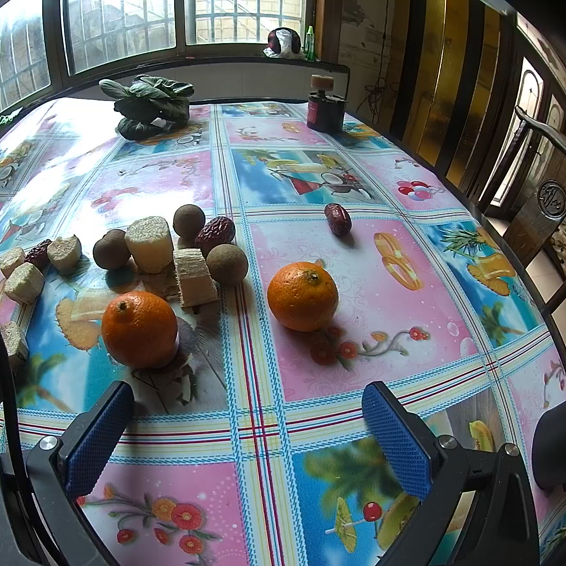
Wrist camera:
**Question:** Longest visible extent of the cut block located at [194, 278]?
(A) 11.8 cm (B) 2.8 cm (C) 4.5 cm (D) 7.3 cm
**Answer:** B

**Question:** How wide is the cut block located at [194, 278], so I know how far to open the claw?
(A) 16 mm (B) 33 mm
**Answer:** A

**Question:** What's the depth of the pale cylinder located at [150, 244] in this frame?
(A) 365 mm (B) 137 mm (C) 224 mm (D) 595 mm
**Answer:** B

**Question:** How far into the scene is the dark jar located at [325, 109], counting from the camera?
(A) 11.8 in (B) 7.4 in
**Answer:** A

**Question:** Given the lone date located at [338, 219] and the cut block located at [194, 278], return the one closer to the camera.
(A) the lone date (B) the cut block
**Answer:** B

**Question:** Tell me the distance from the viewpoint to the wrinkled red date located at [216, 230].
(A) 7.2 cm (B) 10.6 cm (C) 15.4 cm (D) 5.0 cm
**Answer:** C

